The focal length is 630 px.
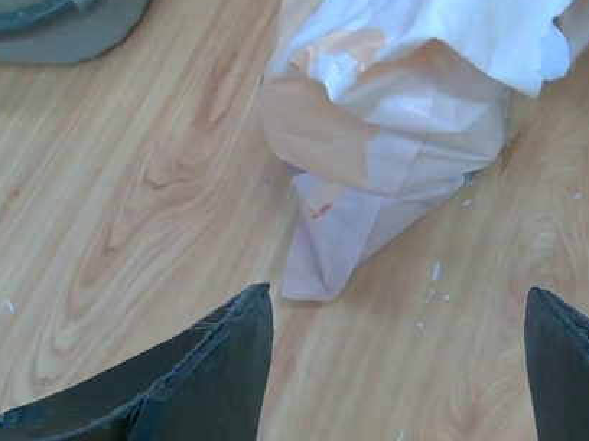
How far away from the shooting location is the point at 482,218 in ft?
0.979

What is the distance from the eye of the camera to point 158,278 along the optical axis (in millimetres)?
333

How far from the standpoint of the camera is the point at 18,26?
32.6 centimetres

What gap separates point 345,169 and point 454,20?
0.086m

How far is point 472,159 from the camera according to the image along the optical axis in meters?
0.231

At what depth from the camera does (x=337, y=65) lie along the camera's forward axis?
0.635 feet

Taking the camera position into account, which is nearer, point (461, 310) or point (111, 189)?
point (461, 310)

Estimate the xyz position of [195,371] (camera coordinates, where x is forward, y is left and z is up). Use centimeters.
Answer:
(9.8, 1.4, -2.3)

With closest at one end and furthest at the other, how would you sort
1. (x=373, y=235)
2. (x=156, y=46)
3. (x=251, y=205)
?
(x=373, y=235) < (x=251, y=205) < (x=156, y=46)

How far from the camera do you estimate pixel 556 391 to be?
0.364 ft

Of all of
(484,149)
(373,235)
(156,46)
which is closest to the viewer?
(484,149)

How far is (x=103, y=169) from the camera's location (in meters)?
0.363

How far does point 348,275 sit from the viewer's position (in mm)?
295

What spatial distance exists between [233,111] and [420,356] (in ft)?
0.551

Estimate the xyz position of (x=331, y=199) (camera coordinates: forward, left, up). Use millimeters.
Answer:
(281, -17, 9)

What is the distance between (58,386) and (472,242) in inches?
8.47

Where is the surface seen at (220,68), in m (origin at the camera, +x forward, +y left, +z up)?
(0.366, 0.040, 0.086)

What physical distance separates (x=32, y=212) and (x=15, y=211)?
1.1 centimetres

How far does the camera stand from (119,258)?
34.2 centimetres

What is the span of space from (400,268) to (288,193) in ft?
0.236

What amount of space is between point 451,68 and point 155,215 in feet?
0.660

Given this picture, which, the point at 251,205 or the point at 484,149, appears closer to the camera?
the point at 484,149
